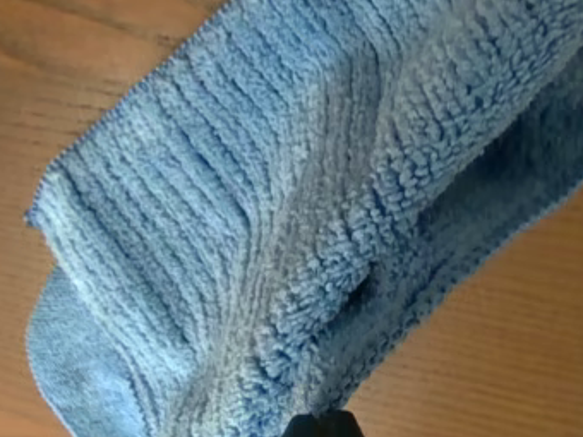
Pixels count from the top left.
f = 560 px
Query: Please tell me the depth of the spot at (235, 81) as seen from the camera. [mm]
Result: 166 mm
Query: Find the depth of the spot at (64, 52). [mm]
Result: 186 mm
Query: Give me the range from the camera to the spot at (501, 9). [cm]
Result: 12.5 cm
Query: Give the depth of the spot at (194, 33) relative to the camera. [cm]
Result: 17.0 cm
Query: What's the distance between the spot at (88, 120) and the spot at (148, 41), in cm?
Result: 3.7 cm
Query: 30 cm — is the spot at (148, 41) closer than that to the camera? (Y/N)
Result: Y
